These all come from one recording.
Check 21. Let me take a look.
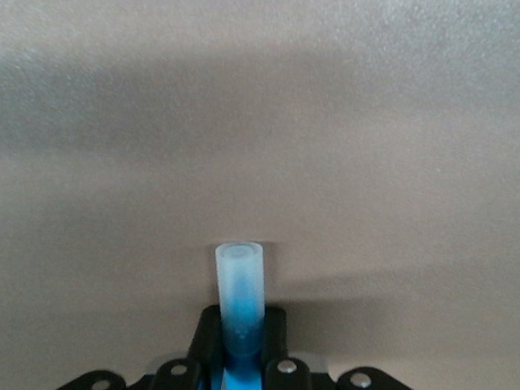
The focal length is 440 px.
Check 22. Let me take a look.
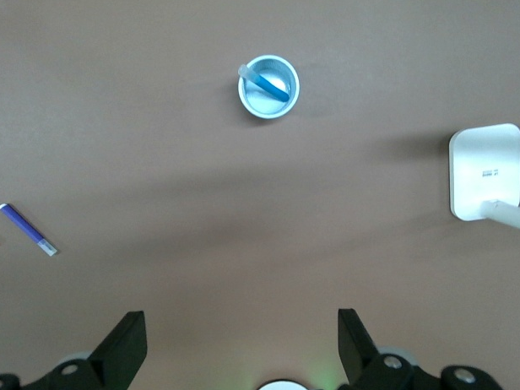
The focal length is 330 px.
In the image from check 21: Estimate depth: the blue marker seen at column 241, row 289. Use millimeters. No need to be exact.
approx. 141 millimeters

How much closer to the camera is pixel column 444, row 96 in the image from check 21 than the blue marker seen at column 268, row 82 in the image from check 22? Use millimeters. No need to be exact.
391 millimeters

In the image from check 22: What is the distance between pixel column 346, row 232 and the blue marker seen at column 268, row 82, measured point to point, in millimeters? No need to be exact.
approx. 313 millimeters

